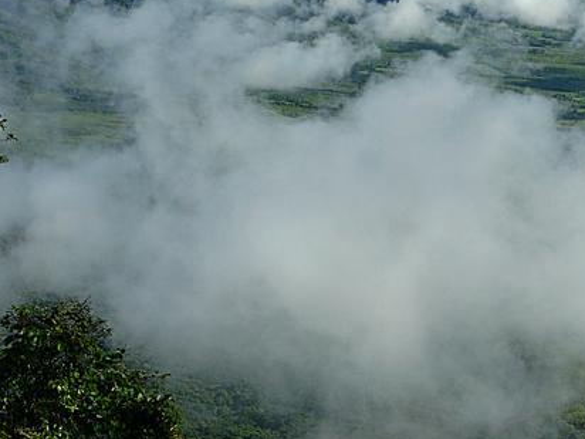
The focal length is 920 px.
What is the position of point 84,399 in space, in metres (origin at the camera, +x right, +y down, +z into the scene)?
(-4.26, 3.83, 20.23)

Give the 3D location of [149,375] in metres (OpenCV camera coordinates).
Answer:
(-3.26, 3.71, 22.42)

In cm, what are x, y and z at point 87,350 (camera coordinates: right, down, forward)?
(-436, 290, 2110)

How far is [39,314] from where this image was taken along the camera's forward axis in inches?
856

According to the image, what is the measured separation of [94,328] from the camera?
73.6 feet

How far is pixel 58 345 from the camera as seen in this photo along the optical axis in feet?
67.9

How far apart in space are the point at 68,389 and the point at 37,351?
1.17 metres

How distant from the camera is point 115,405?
20877mm

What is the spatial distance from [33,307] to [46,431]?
14.9ft

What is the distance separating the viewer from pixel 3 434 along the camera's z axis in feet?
59.1

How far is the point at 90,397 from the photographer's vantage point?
2037 cm

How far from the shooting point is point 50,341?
20683mm

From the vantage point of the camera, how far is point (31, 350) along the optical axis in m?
20.5

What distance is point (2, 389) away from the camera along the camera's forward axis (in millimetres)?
20117
